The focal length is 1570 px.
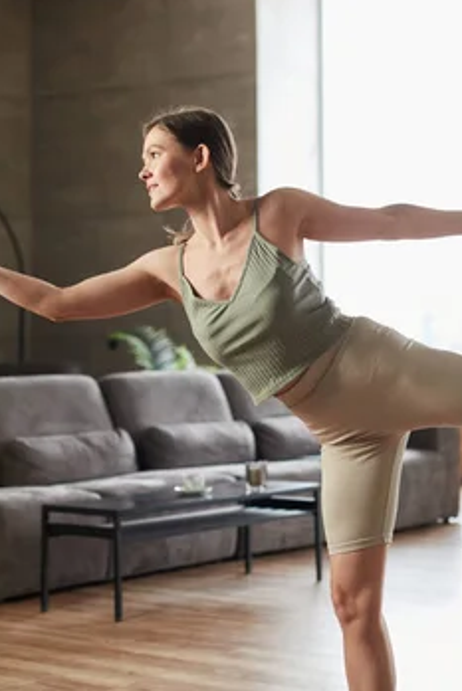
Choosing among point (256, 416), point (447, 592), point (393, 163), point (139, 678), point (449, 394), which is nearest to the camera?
point (449, 394)

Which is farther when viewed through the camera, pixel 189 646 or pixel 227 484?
pixel 227 484

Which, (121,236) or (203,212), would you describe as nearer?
(203,212)

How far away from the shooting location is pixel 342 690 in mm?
4536

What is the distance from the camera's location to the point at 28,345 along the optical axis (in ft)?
42.1

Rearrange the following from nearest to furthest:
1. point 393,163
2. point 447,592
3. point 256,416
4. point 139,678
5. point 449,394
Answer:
point 449,394 → point 139,678 → point 447,592 → point 256,416 → point 393,163

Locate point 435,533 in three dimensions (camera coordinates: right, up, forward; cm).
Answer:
(103, -95, 795)

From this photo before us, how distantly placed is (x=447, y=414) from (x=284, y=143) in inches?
344

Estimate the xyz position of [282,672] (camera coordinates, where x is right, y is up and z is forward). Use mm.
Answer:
(156, -986, 4795)

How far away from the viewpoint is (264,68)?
1141 cm

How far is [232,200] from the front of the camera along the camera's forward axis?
3.19 metres

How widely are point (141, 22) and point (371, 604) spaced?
9469 millimetres

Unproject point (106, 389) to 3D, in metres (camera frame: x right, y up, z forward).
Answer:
(-0.59, -0.21, 7.47)

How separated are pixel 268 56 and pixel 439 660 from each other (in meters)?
7.19

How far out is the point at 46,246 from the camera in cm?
1272

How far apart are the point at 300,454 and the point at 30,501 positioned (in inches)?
91.1

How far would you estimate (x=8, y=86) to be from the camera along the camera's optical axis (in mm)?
12576

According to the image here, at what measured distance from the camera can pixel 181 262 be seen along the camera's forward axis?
322 centimetres

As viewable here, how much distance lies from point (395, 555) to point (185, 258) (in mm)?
4242

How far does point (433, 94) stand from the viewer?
1105 cm

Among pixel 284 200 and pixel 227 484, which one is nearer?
pixel 284 200

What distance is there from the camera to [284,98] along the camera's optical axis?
11.6 metres

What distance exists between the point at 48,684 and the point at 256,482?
214 cm
